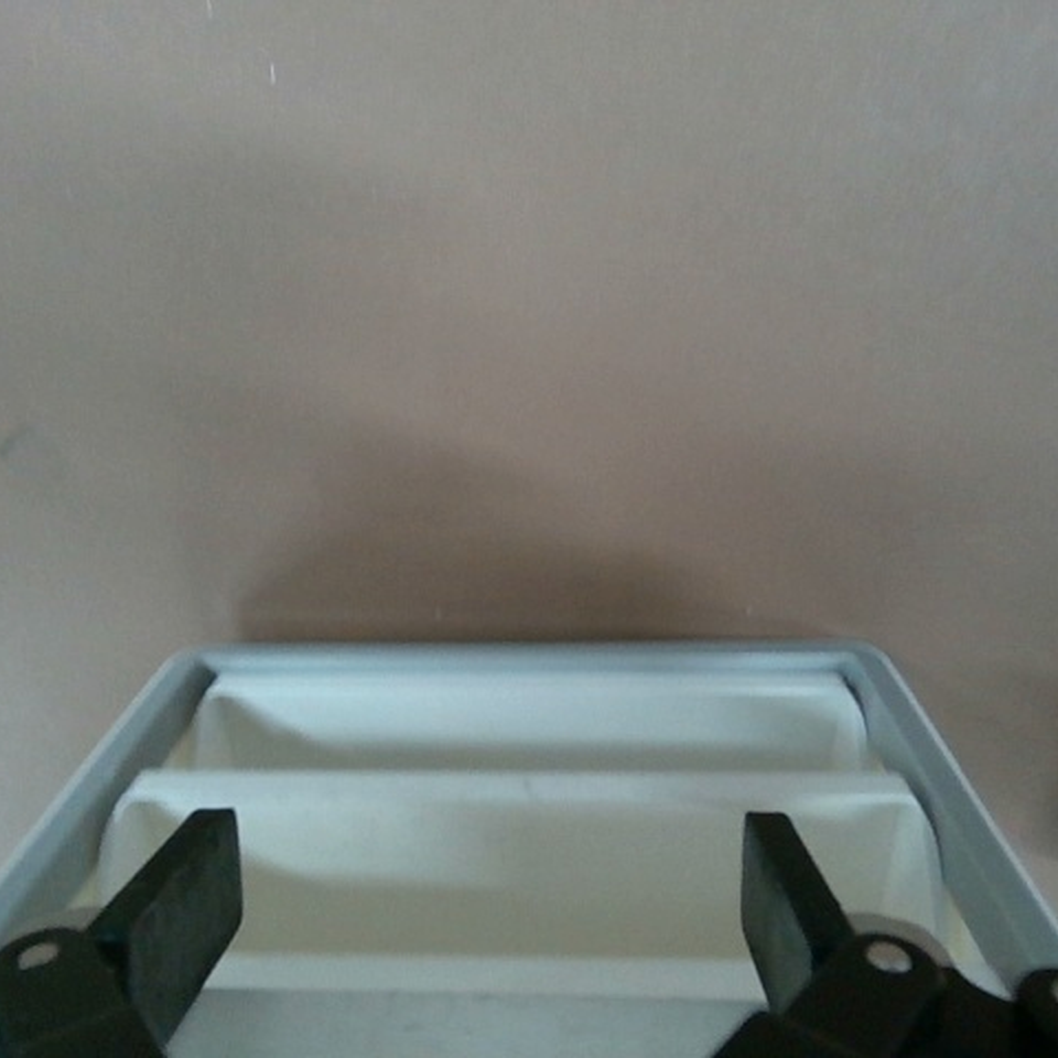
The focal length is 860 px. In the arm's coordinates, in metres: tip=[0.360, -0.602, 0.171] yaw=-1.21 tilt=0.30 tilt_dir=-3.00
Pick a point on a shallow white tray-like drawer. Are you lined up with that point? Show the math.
Shallow white tray-like drawer: at (519, 823)
Going straight down, the gripper lands at: (546, 527)
Offset right in the picture ≈ -0.005 m
Offset up in the picture ≈ -0.068 m
Picture right, in the arm's axes = (cos(yaw), sin(yaw)) = (cos(-1.21), sin(-1.21)) = (0.353, -0.936)
Picture up, in the arm's axes = (-sin(yaw), cos(yaw)) = (0.936, 0.353)
Move = offset right × picture right + offset up × picture up = -0.005 × (0.353, -0.936) + (-0.068) × (0.936, 0.353) = (-0.065, -0.019) m
Target = tip + move = (0.360, -0.602) + (-0.065, -0.019) = (0.295, -0.621) m
Distance to move = √((-0.065)² + (-0.019)²) = 0.068 m
Lined up (within 0.02 m)? 0.068 ≥ 0.02, so no
